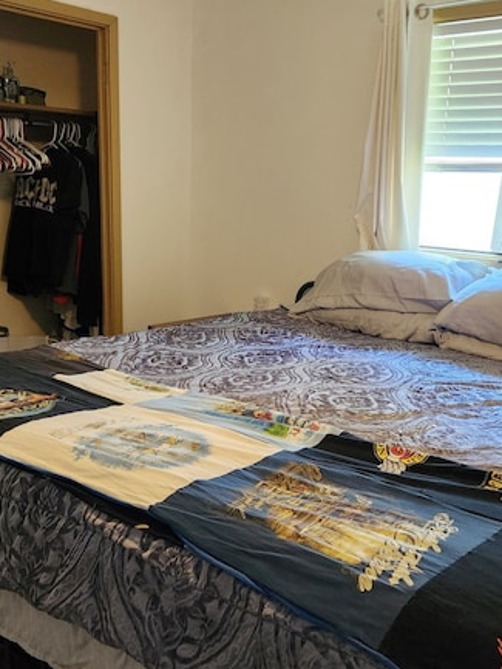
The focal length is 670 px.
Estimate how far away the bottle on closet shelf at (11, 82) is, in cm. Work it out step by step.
Opposite edges: (8, 62), (12, 102)
True span ≈ 20.7 cm
Apparent span = sqrt((12 - 8)^2 + (102 - 62)^2) = 40 px
Depth = focal length * true span / apparent span = 670 * 20.7 / 40 = 346.7 cm
